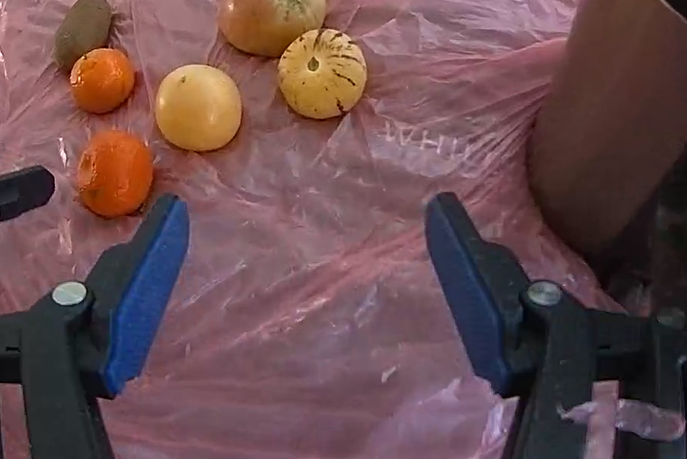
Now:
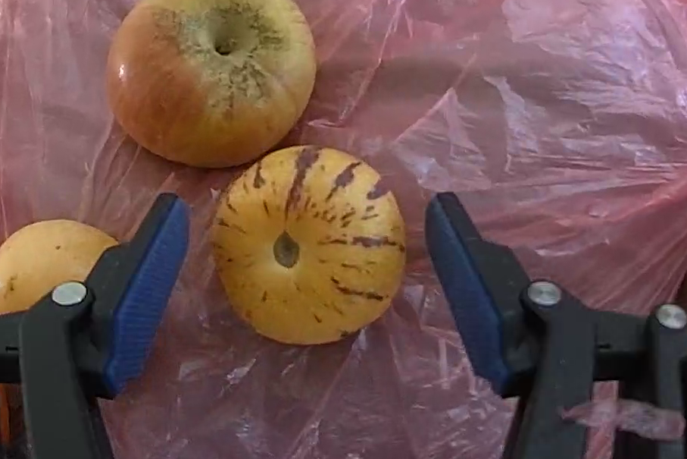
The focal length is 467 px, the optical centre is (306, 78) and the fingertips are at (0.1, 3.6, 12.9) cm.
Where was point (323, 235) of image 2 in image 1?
[329, 54]
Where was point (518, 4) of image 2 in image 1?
out of view
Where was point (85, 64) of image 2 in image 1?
[195, 10]
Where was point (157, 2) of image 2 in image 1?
out of view
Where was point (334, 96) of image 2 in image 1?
[336, 23]
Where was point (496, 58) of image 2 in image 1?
[418, 4]
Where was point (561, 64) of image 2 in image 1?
[452, 6]
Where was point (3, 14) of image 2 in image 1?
out of view
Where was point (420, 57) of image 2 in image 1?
[379, 6]
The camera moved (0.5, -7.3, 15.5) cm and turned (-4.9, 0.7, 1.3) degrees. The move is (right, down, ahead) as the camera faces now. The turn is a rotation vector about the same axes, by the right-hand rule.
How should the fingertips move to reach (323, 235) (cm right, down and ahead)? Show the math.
In image 1: (329, 54)
Lens distortion: small
Without the rotation = (329, 54) rotated by (4.9, -0.7, -1.3) degrees = (322, 13)
Disparity in y = 13 - 235 = -222 px
Pixels from centre = 13 - 78 = -65 px
Depth = (focal length * move down - pixels from centre * move ahead) / disparity = (467 * (-7.3) - (-65) * 15.5) / (-222) = (-3409.1 - (-1007.5)) / (-222) = -2401.6 / (-222) = 10.8 cm
Right of the camera ~ 0.4 cm
Down from the camera ~ 3.8 cm
Offset = (right, down, depth) - fingertips = (0.4, 3.8, 10.8) - (0.1, 3.6, 12.9) = (0.3, 0.2, -2.1) cm
Is that point where the fingertips would close? yes
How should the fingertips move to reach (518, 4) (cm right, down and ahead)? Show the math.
In image 1: out of view, so can't triangulate
Depth by eye ~ 16.9 cm
Right of the camera ~ 8.4 cm
Down from the camera ~ -2.9 cm
Offset = (right, down, depth) - fingertips = (8.4, -2.9, 16.9) - (0.1, 3.6, 12.9) = (8.3, -6.5, 4.0) cm
Is that point where the fingertips would close? no
